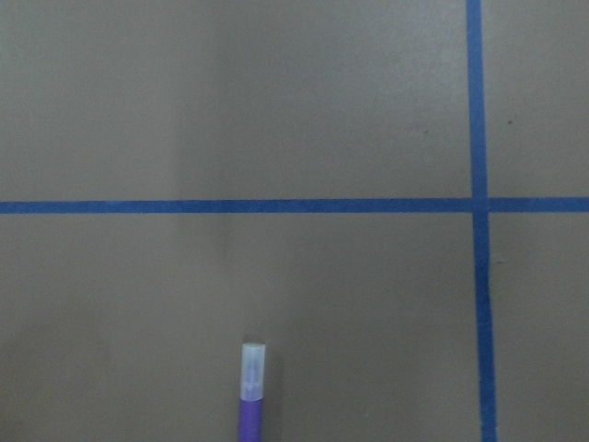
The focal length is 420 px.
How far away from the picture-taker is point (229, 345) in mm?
271

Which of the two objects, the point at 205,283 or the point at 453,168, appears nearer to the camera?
the point at 453,168

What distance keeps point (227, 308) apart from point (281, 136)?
0.12 metres

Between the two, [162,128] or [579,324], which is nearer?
[579,324]

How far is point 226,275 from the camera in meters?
0.27

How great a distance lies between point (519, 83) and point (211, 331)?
0.24m

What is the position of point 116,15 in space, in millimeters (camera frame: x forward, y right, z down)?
(289, -122, -139)

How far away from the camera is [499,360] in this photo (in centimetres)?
24.3

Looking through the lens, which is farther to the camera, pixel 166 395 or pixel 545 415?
pixel 166 395

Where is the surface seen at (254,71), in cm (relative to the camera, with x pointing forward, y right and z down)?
(27.1, -2.6, -9.4)

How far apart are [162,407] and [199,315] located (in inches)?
2.62

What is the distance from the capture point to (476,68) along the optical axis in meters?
0.25

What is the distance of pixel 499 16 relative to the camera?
245 millimetres

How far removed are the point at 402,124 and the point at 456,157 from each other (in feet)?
0.12

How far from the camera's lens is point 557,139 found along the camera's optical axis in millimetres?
239

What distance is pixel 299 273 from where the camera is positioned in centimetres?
26.4

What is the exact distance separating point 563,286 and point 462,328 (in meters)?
0.06

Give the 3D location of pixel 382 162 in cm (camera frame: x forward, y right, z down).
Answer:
(25.5, 5.3, -3.4)

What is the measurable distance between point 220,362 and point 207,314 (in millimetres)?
32

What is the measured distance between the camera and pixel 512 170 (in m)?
0.24

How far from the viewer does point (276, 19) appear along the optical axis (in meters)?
0.27
